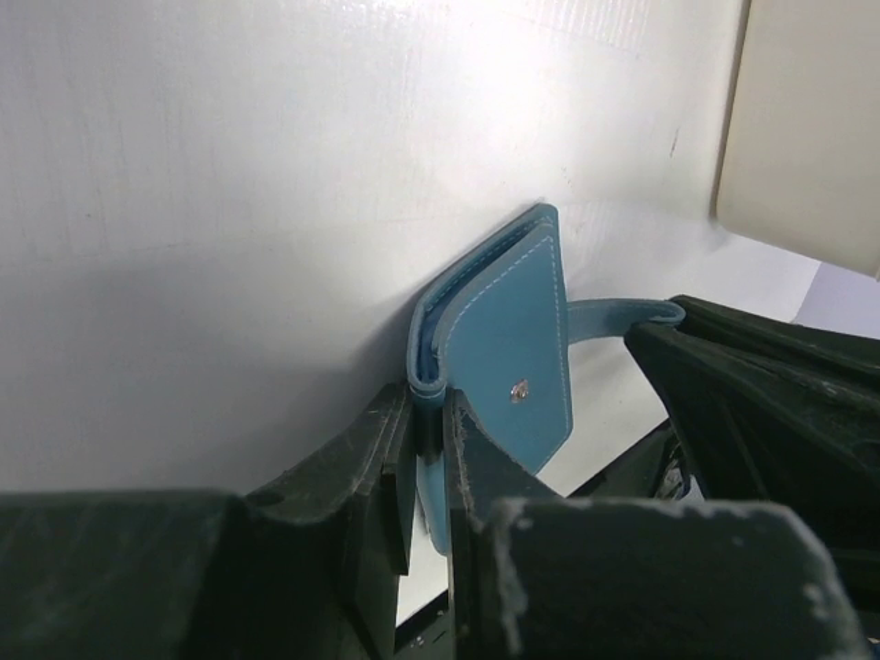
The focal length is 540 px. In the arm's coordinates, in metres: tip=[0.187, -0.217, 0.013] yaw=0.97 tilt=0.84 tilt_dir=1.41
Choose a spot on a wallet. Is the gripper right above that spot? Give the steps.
Wallet: at (492, 329)
Going straight down, the gripper lands at: (405, 378)
Error right in the picture ≈ 0.026 m
Error up in the picture ≈ 0.009 m
Picture right, in the arm's axes = (cos(yaw), sin(yaw)) = (cos(0.97), sin(0.97)) = (0.565, 0.825)
Picture up, in the arm's axes = (-sin(yaw), cos(yaw)) = (-0.825, 0.565)
Move = error right · picture right + error up · picture up = 0.026 · (0.565, 0.825) + 0.009 · (-0.825, 0.565) = (0.007, 0.027) m
Goal = tip + move = (0.187, -0.217) + (0.007, 0.027) = (0.194, -0.190) m
Length of the move = √(0.007² + 0.027²) = 0.028 m
Lined up (within 0.02 m)? 0.028 ≥ 0.02, so no
